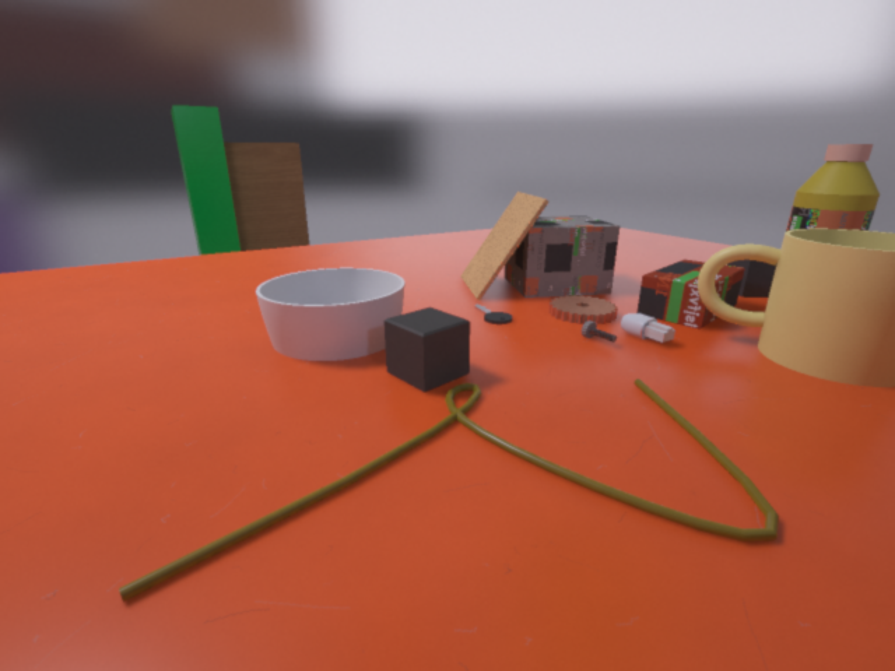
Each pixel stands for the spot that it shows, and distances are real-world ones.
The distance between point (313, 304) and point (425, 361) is 15.3 cm.
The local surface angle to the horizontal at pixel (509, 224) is 56 degrees.
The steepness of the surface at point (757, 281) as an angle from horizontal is 90 degrees.
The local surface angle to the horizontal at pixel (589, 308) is 2 degrees.
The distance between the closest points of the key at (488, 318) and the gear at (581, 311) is 3.3 cm.
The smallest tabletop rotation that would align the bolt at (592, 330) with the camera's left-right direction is 55 degrees.
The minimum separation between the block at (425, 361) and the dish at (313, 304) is 2.6 cm.
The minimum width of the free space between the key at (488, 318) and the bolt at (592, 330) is 5.5 cm.
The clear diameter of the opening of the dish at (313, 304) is 9.4 cm.
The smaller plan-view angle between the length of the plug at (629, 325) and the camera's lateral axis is 59 degrees.
